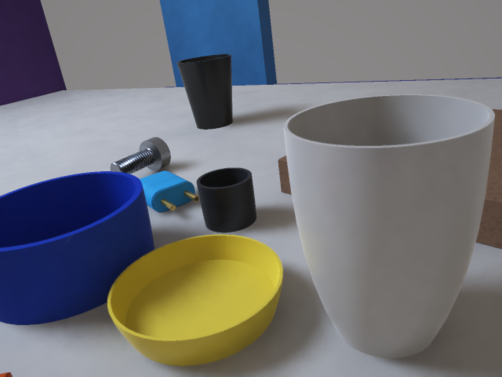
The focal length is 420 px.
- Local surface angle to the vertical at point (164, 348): 13 degrees
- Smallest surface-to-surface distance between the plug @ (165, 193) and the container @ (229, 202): 1.5 cm
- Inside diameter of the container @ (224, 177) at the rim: 3.2 cm
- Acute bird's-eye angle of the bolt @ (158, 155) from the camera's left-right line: 55 degrees
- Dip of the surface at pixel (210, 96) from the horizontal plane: 83 degrees
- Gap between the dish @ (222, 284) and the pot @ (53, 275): 0.7 cm
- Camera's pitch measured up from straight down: 67 degrees
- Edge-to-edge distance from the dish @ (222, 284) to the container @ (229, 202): 3.3 cm
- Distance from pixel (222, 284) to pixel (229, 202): 6.5 cm
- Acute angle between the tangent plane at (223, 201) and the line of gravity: 0 degrees
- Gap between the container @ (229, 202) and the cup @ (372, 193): 8.5 cm
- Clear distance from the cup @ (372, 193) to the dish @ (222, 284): 1.6 cm
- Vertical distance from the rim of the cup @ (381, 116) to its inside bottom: 8.2 cm
